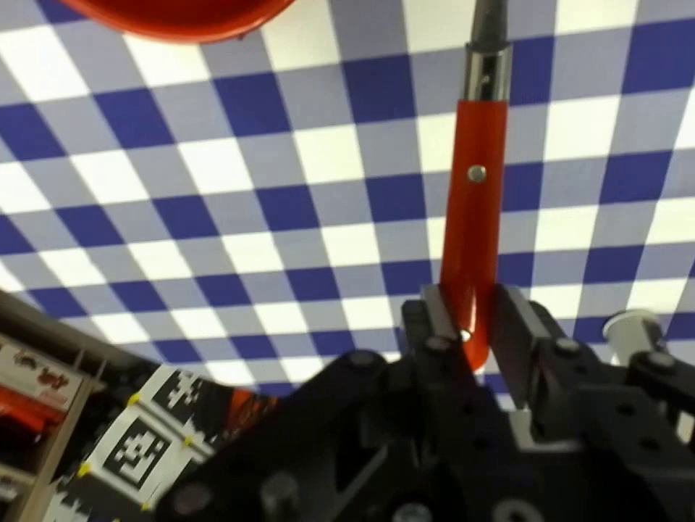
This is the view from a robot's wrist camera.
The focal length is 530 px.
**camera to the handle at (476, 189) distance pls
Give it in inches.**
Approximately 5.9 inches.

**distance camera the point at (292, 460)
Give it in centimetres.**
Depth: 9.0 centimetres.

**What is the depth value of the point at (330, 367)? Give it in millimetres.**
About 117 millimetres.

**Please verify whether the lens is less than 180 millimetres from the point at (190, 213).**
Nope

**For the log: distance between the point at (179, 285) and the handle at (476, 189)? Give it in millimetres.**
About 377 millimetres, straight-line.

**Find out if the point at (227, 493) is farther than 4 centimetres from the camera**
Yep

